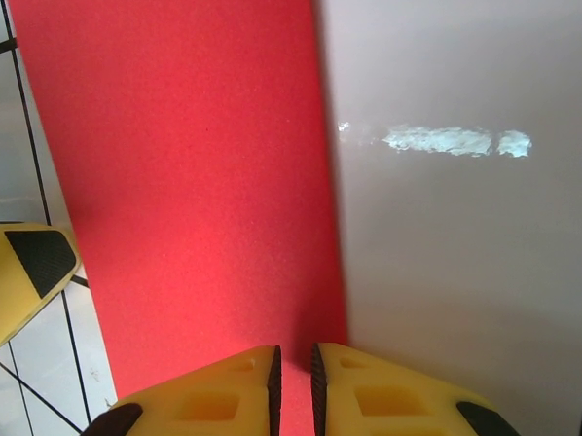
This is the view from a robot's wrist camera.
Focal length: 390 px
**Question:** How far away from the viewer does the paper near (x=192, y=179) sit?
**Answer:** 0.104 metres

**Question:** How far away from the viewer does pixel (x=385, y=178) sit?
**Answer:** 0.077 metres

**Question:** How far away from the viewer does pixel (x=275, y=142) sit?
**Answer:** 0.086 metres

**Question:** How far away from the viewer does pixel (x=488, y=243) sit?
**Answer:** 0.069 metres

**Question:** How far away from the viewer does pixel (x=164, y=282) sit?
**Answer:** 0.123 metres

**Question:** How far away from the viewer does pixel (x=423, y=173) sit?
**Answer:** 0.072 metres

